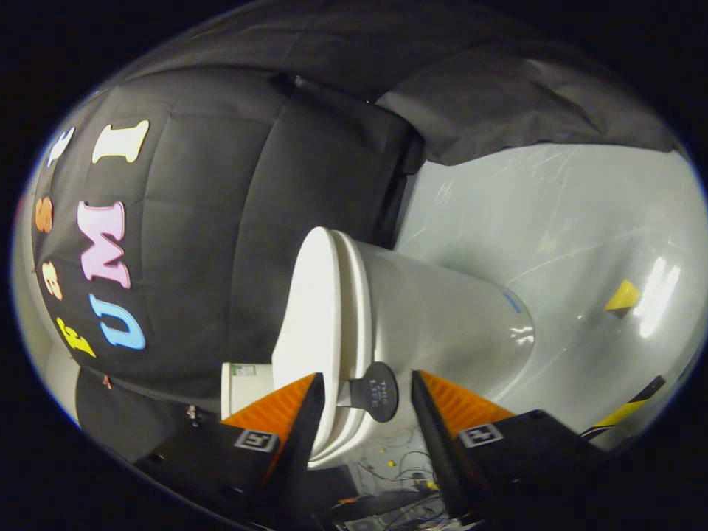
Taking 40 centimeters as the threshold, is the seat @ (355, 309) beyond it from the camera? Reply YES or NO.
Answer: NO
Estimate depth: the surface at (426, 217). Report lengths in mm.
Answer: 751 millimeters or so.
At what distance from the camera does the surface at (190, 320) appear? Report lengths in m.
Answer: About 0.75 meters.
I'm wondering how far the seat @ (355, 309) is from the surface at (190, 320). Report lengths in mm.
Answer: About 833 millimeters.
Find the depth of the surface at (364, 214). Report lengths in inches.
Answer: It's about 30 inches away.
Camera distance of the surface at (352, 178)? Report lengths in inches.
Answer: 27 inches, roughly.
